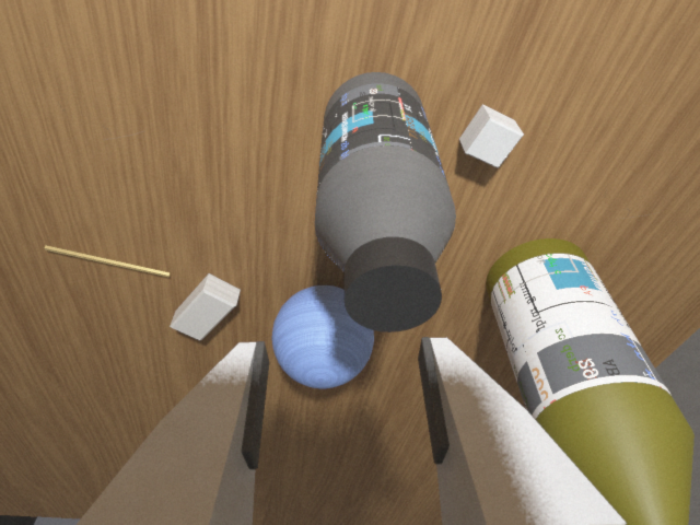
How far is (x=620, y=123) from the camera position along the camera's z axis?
229mm

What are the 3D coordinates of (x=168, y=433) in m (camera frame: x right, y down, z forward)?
(-0.037, 0.035, 0.090)

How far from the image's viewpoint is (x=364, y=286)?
0.131 m

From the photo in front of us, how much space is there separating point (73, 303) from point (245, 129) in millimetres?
196

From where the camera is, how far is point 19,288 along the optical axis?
30.7 cm

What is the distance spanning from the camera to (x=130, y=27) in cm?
19.8

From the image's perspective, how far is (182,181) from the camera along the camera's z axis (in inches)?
9.87

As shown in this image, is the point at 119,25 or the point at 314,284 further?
the point at 314,284

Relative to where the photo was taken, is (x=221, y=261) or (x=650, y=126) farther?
(x=221, y=261)

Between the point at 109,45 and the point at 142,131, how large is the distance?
0.138ft

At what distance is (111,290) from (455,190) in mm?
242

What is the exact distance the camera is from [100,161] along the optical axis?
24.2cm

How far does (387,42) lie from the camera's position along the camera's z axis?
20.2 centimetres

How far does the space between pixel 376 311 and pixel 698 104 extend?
21.0 cm

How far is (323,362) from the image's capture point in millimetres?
260

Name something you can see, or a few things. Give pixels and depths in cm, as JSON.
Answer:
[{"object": "ball", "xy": [319, 338], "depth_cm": 25.8}, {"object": "bottle", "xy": [383, 202], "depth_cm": 14.2}, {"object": "block", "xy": [490, 137], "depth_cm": 21.5}]

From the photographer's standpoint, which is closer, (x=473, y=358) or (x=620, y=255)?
(x=620, y=255)

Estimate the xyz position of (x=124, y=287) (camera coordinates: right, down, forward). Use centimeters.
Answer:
(-15.7, 1.7, 30.7)
